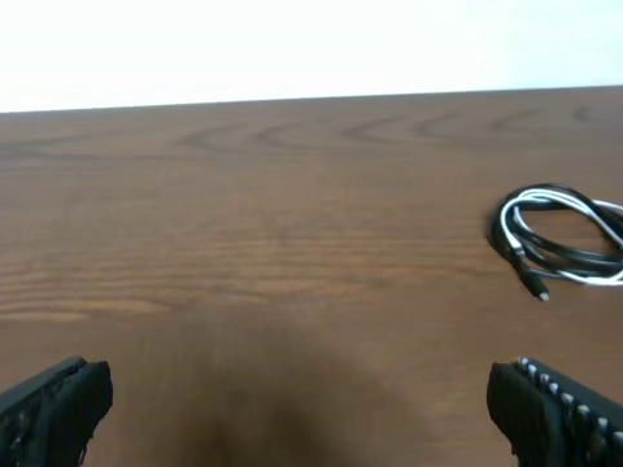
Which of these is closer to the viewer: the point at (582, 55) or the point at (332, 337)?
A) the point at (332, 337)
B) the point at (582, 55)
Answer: A
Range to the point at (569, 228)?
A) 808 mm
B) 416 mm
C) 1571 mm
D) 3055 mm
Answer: B
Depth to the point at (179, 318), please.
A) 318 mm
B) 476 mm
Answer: A
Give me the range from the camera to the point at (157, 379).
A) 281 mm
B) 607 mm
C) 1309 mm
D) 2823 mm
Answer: A
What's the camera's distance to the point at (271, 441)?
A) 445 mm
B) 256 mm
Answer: B
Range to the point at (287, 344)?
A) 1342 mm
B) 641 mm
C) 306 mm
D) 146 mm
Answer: C
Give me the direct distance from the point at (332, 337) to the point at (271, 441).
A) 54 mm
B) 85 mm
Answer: B
